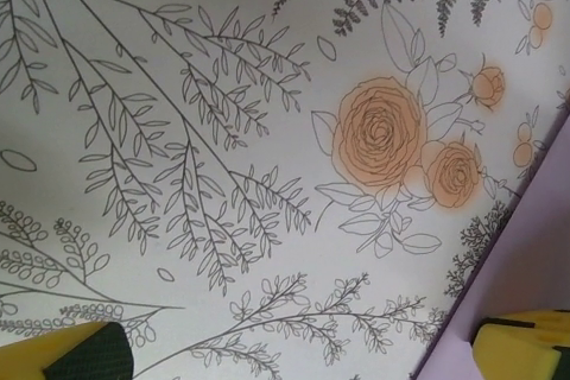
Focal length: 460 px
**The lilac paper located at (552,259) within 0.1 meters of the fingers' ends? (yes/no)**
No

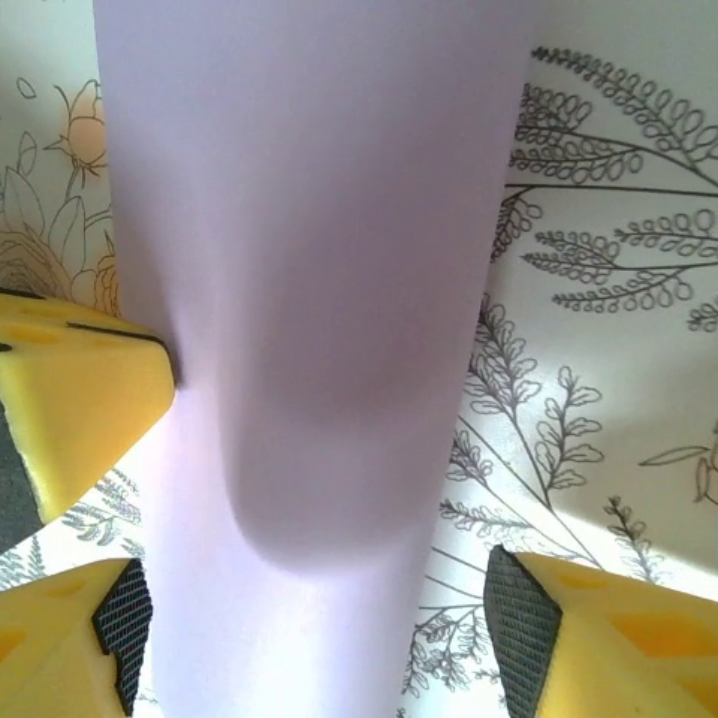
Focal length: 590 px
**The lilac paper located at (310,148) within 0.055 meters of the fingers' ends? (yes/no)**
No

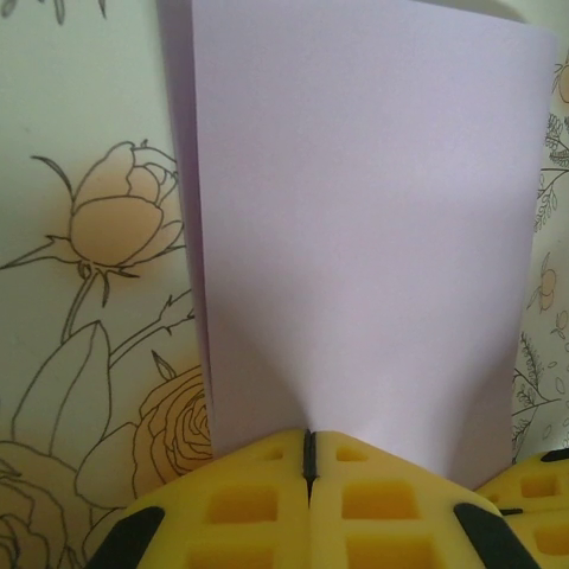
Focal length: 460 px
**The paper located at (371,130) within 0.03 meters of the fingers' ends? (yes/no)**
No

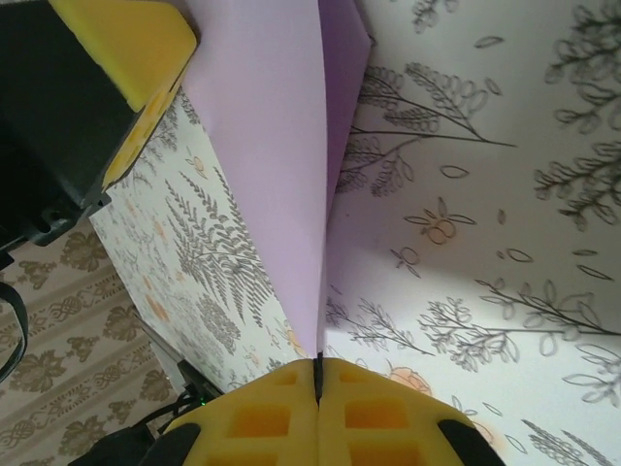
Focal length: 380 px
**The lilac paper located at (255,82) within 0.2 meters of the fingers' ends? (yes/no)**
Yes

